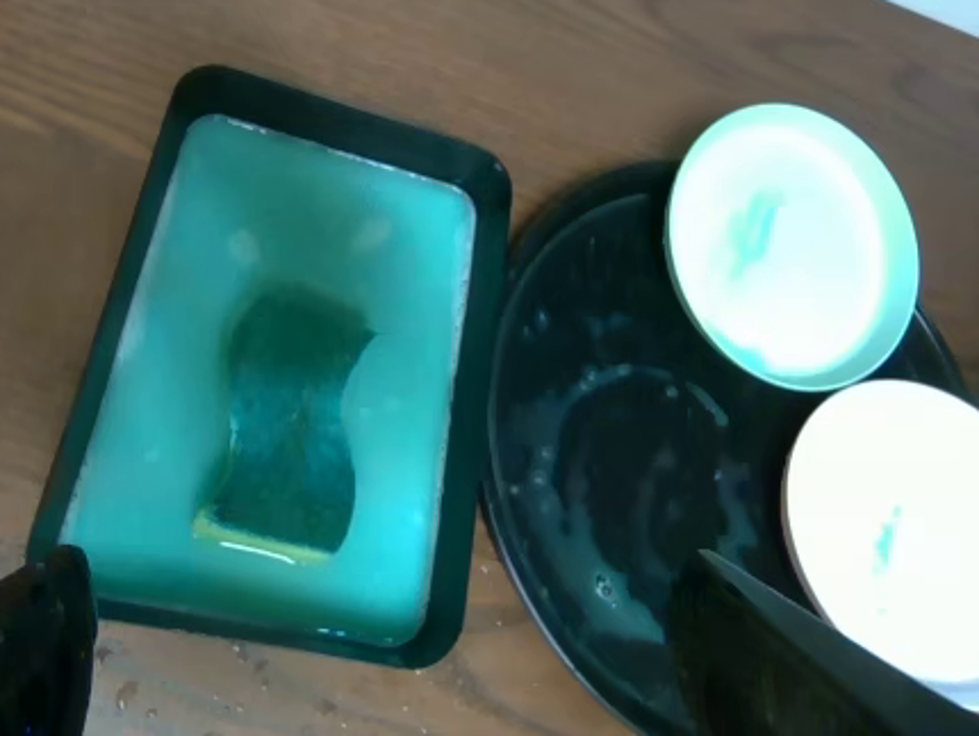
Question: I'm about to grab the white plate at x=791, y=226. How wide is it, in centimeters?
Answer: Roughly 18.8 cm.

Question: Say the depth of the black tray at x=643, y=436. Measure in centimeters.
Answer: It's 42.3 cm away.

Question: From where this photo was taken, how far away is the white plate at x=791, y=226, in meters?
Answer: 0.483 m, roughly.

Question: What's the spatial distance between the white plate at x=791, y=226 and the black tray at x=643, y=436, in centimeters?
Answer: They're about 18.6 cm apart.

